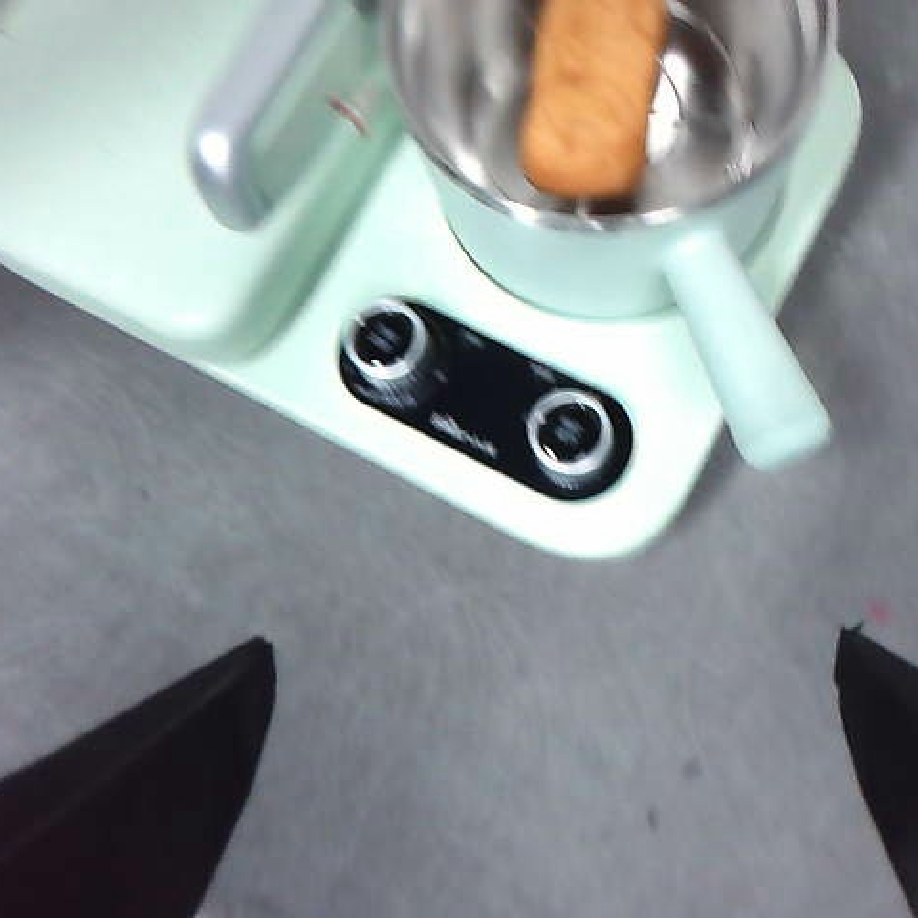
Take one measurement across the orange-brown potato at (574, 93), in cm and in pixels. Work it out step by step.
True size ≈ 4.3 cm
Edge pixels: (529, 86), (650, 105)
Size in pixels = sqrt((650 - 529)^2 + (105 - 86)^2) = 122 px
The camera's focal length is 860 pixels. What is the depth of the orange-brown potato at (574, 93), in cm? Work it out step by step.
Depth = focal length * true size / size in pixels = 860 * 4.3 / 122 = 30.3 cm
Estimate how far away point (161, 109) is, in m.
0.365
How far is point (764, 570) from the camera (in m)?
0.393
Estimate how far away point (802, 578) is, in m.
0.392
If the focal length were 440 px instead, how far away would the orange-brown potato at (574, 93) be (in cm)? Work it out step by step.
Depth = focal length * true size / size in pixels = 440 * 4.3 / 122 = 15.5 cm
